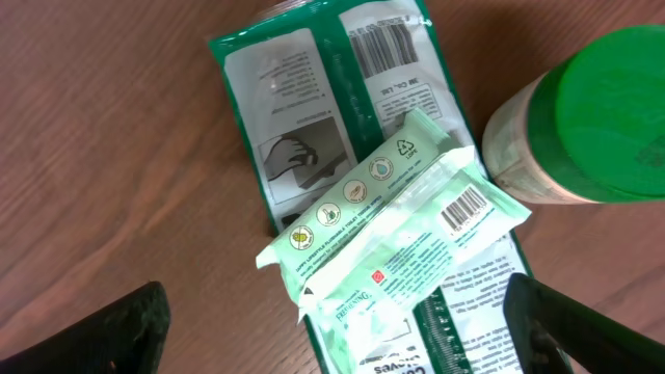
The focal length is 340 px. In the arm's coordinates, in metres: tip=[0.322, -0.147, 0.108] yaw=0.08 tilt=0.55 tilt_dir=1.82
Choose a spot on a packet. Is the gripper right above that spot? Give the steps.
Packet: pixel (330, 222)
Where the gripper would land: (346, 269)
Gap right in the image ~ -0.008 m
Gap up in the image ~ 0.025 m
Image right, in the arm's axes = (cos(yaw), sin(yaw)) = (cos(0.08), sin(0.08)) = (0.997, 0.080)
Image up, in the arm's axes = (-sin(yaw), cos(yaw)) = (-0.080, 0.997)
Move = gap right * image right + gap up * image up = -0.008 * (0.997, 0.080) + 0.025 * (-0.080, 0.997) = (-0.010, 0.024) m
New position = tip + move = (0.322, -0.147) + (-0.010, 0.024) = (0.312, -0.123) m
Distance to move = sqrt((-0.010)**2 + 0.024**2) = 0.026 m
Lined up (within 0.02 m)? 0.026 >= 0.02, so no
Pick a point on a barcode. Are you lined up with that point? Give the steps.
Barcode: pixel (384, 51)
Where the gripper would land: (346, 269)
Gap right in the image ~ 0.023 m
Gap up in the image ~ 0.130 m
Image right, in the arm's axes = (cos(yaw), sin(yaw)) = (cos(0.08), sin(0.08)) = (0.997, 0.080)
Image up, in the arm's axes = (-sin(yaw), cos(yaw)) = (-0.080, 0.997)
Move = gap right * image right + gap up * image up = 0.023 * (0.997, 0.080) + 0.130 * (-0.080, 0.997) = (0.013, 0.131) m
New position = tip + move = (0.322, -0.147) + (0.013, 0.131) = (0.335, -0.016) m
Distance to move = sqrt(0.013**2 + 0.131**2) = 0.132 m
Lined up (within 0.02 m)? 0.132 >= 0.02, so no
